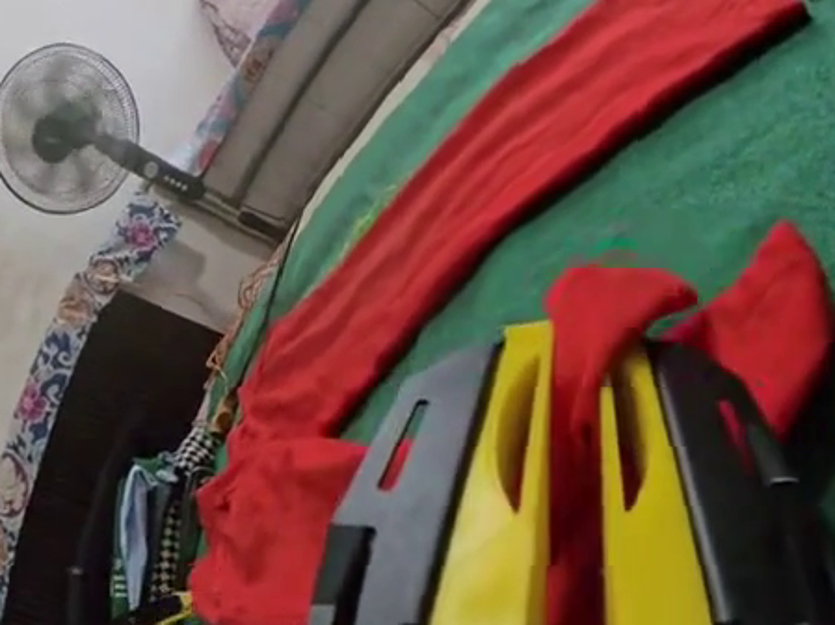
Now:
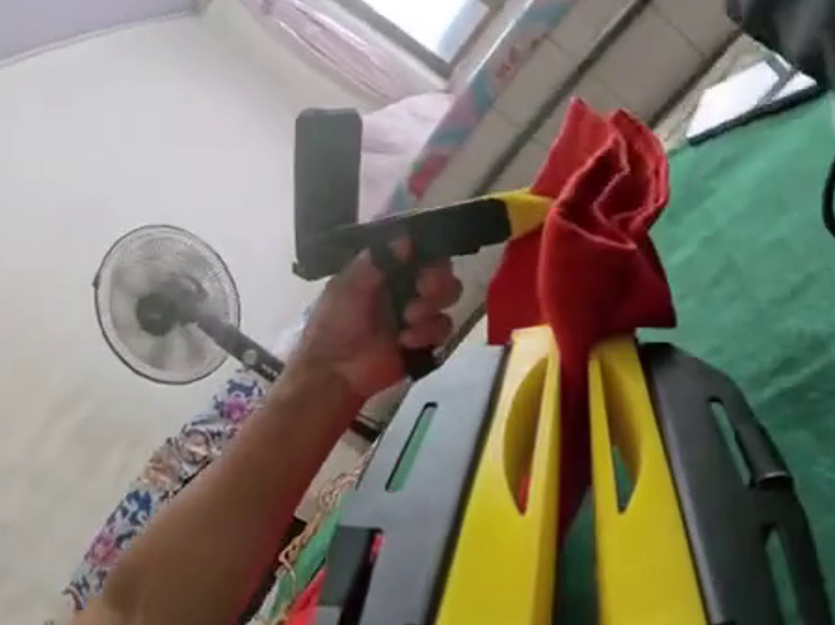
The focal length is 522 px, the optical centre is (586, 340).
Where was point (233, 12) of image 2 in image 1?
out of view
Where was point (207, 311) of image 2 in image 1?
[103, 131]
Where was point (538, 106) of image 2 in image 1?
out of view
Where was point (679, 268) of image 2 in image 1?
out of view
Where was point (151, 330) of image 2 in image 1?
[48, 156]
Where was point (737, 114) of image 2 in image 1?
out of view
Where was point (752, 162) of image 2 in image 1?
out of view
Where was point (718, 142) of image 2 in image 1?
out of view
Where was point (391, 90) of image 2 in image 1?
out of view
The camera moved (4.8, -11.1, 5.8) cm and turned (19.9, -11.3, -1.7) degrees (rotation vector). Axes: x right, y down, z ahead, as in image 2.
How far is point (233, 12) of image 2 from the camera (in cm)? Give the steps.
In image 1: out of view, so can't triangulate
Depth ~ 267.0 cm
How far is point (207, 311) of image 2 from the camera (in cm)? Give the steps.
In image 1: (103, 131)
Lens distortion: too large to triangulate
Depth ~ 127.3 cm
